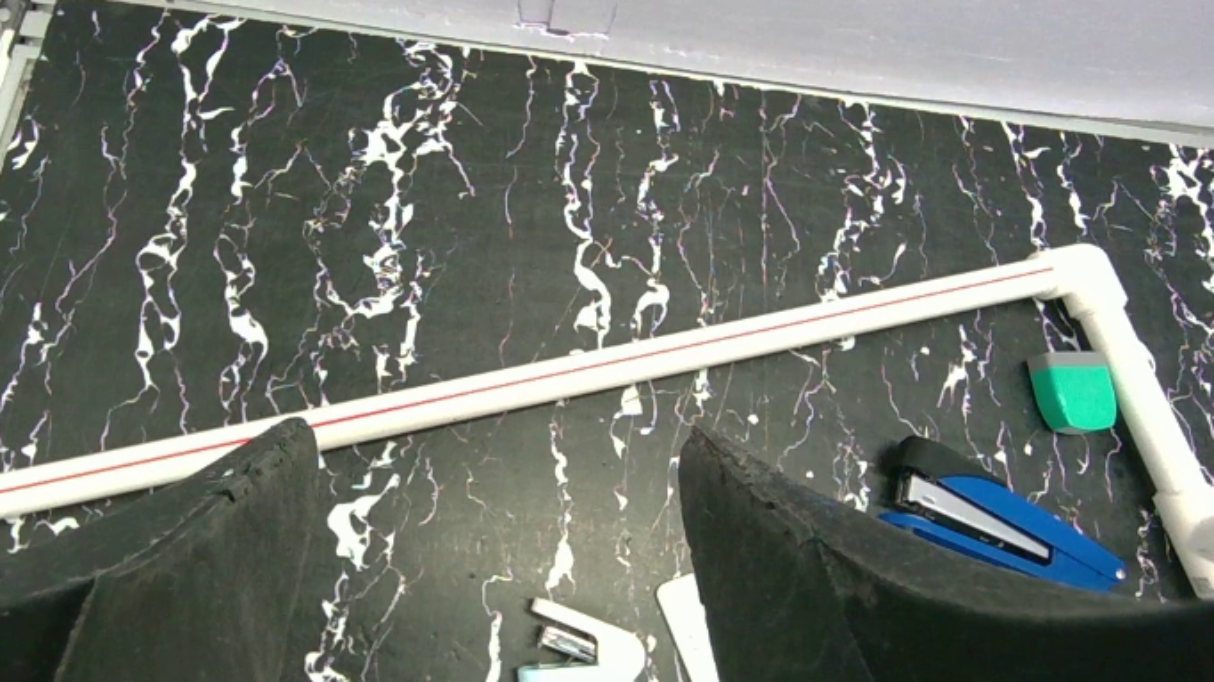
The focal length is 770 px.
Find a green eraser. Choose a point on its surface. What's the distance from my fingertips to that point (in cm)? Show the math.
Where the fingertips would meet: pixel (495, 439), depth ≈ 14.9 cm
Green eraser: pixel (1074, 397), depth ≈ 49.4 cm
Forward = object depth − fingertip depth = 49.4 − 14.9 = 34.5 cm
Right of the fingertips ≈ 37.0 cm
Down from the fingertips ≈ 1.5 cm
Distance = √(forward² + right² + down²) = √(34.5² + 37.0² + 1.5²) = 50.6 cm
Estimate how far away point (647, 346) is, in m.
0.479
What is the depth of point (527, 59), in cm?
55.9
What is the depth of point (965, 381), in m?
0.513
